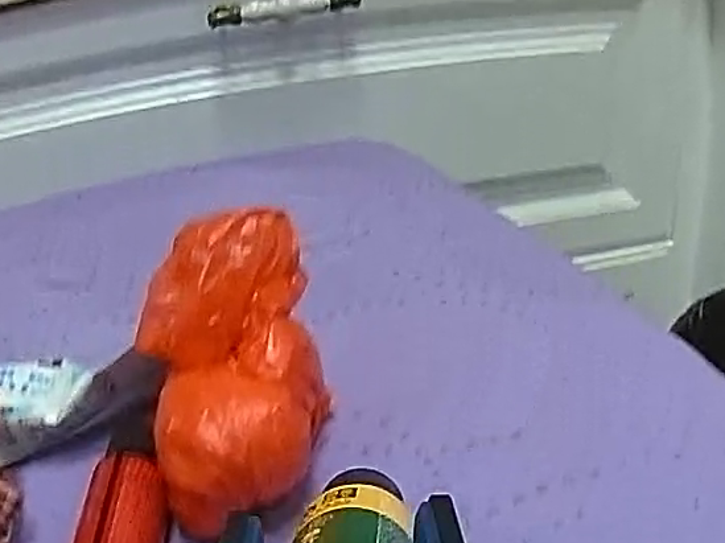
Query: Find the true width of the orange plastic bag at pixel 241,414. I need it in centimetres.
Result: ~4.2 centimetres
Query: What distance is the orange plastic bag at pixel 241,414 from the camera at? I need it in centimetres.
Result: ~20.3 centimetres
